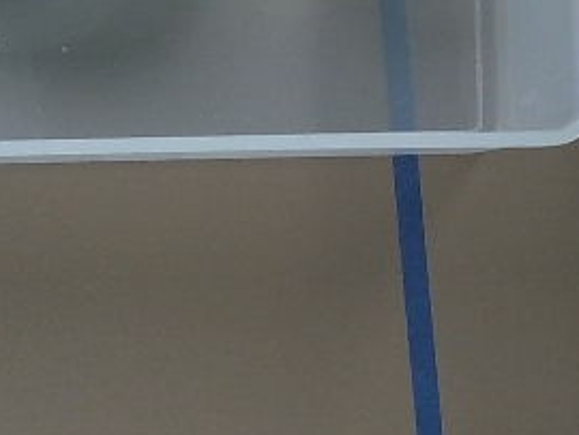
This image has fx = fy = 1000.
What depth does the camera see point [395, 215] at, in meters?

0.386 meters

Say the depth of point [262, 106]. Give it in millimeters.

388 millimeters

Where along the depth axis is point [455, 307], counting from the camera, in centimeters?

38.4 centimeters

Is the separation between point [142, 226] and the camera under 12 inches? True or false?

false

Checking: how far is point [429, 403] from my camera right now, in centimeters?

38.2 centimeters

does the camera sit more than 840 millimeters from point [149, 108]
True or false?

false

